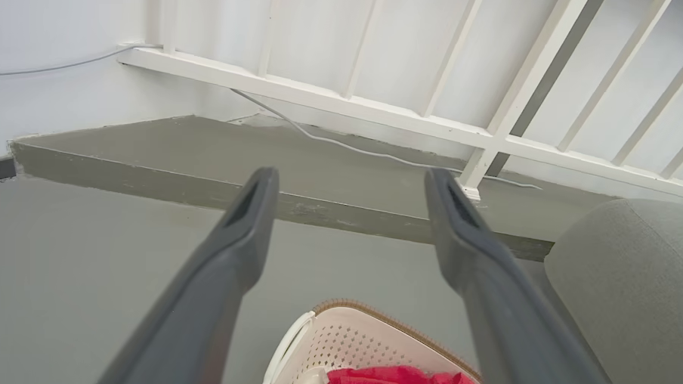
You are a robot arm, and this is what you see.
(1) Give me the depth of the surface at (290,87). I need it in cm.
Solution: 77.5 cm
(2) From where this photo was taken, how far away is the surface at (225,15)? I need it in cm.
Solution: 81.3 cm
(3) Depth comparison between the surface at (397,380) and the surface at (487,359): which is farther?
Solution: the surface at (397,380)
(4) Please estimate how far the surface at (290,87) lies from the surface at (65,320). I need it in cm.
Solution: 55.9 cm
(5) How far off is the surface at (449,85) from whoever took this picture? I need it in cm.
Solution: 107.6 cm
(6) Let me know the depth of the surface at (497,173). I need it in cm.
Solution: 118.1 cm
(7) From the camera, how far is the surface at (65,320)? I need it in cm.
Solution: 53.8 cm
